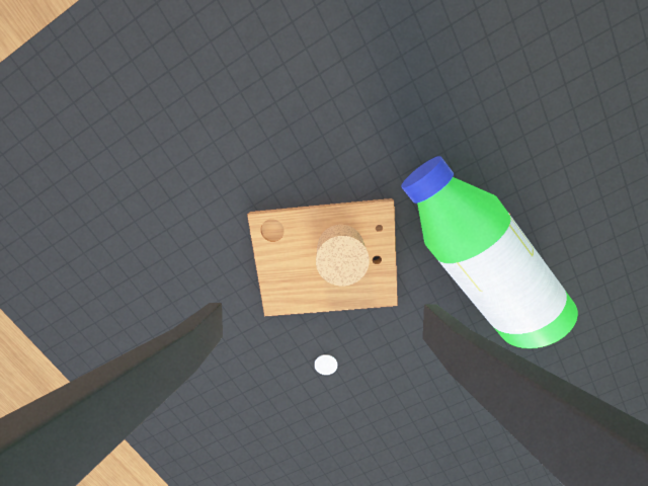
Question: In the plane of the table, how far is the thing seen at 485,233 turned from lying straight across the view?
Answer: roughly 49 degrees

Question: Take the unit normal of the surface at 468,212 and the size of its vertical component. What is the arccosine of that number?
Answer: roughly 28 degrees

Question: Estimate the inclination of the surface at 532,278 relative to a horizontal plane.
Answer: roughly 20 degrees

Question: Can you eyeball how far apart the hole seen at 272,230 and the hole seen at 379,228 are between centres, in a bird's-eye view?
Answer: roughly 3 inches

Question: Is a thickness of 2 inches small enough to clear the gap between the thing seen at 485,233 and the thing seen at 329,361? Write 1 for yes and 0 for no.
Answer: 1

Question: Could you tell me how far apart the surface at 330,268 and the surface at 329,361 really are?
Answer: roughly 4 inches

